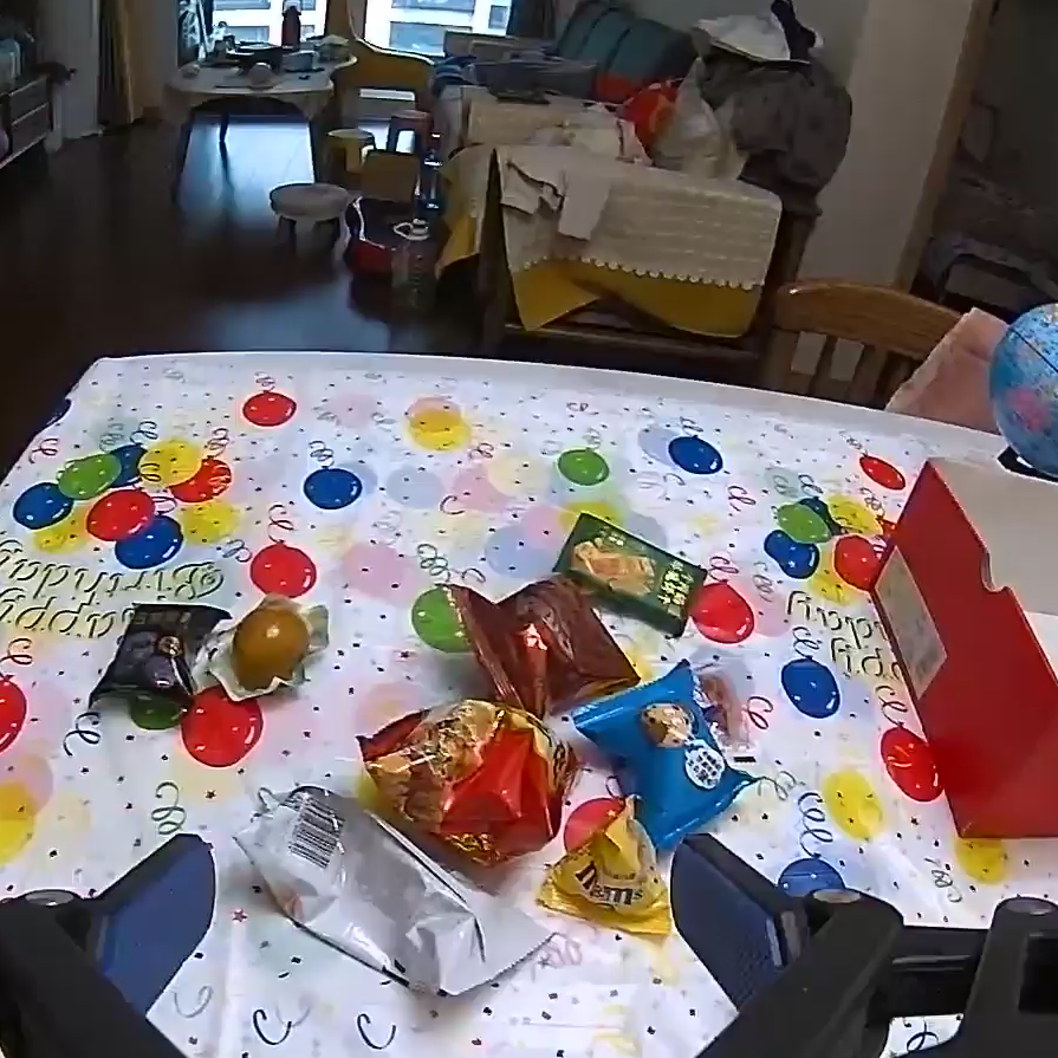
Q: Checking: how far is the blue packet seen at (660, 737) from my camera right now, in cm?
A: ~40.4cm
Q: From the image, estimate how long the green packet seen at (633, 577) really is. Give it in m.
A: ~0.081m
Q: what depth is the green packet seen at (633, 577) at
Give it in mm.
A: ~510mm
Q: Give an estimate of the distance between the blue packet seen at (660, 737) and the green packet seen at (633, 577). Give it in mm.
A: ~134mm
